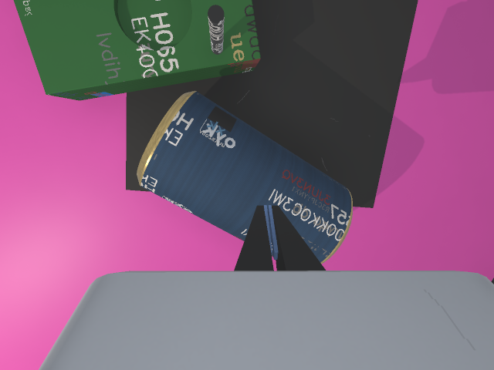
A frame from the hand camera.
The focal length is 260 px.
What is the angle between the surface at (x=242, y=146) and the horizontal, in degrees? 37
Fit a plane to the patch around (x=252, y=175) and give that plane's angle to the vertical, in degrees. 73
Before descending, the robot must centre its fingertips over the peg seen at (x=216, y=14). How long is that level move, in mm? 82
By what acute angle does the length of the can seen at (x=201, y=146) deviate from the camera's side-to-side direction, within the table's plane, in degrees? 32
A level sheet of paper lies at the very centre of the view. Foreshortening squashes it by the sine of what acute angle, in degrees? 76
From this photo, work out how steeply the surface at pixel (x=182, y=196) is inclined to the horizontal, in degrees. 38
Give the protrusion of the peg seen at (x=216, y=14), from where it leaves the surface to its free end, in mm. 47
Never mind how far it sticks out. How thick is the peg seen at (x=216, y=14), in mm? 7
